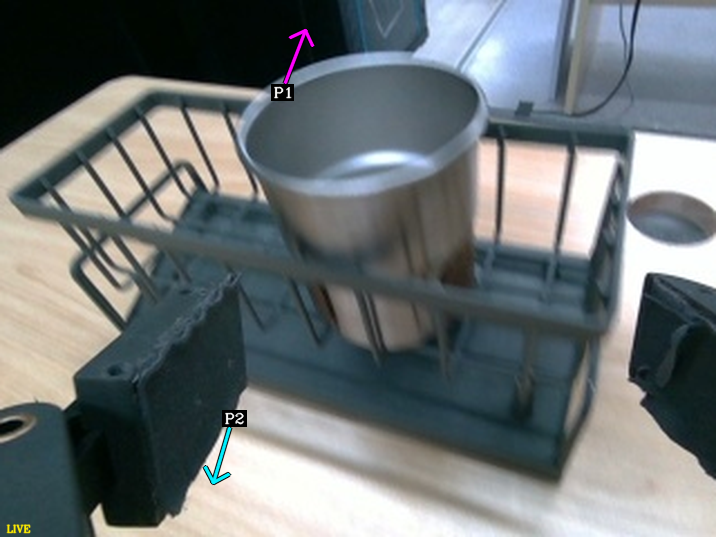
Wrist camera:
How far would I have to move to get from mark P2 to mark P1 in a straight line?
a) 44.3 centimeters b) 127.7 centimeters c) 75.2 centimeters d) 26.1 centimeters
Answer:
b
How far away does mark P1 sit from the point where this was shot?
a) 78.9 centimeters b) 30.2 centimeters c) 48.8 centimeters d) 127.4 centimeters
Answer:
d
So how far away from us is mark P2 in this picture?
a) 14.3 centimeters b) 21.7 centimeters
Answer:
b
